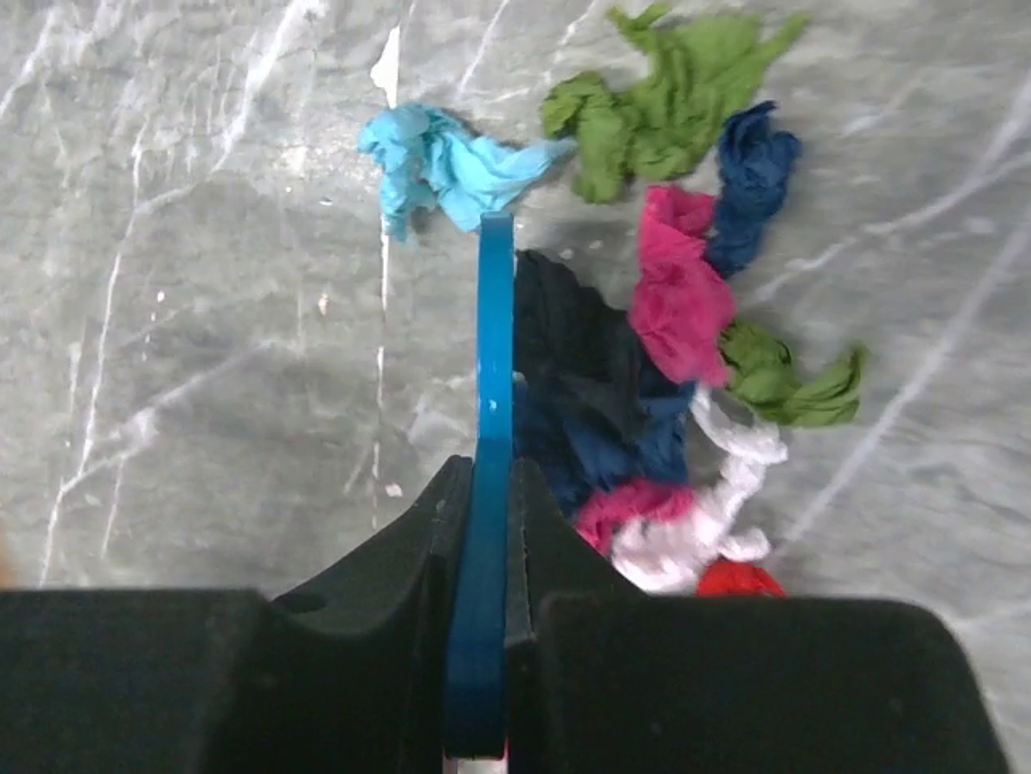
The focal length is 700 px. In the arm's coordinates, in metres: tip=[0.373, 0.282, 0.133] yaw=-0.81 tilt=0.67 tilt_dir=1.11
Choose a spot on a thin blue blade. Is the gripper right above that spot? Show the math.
Thin blue blade: pixel (474, 697)
Where the gripper would land: (570, 377)
Offset right in the image ≈ 0.017 m (measured parallel to the ground, though from here the point appears left of the landing spot)
Offset up in the image ≈ -0.005 m
Image right, in the arm's axes = (cos(yaw), sin(yaw)) = (cos(-0.81), sin(-0.81)) = (0.689, -0.724)
Image up, in the arm's axes = (-sin(yaw), cos(yaw)) = (0.724, 0.689)
Move = offset right × image right + offset up × image up = 0.017 × (0.689, -0.724) + (-0.005) × (0.724, 0.689) = (0.008, -0.016) m
New position = tip + move = (0.373, 0.282) + (0.008, -0.016) = (0.381, 0.266) m
Distance to move = √(0.008² + (-0.016)²) = 0.018 m
Lined up (within 0.02 m)? 0.018 < 0.02, so yes
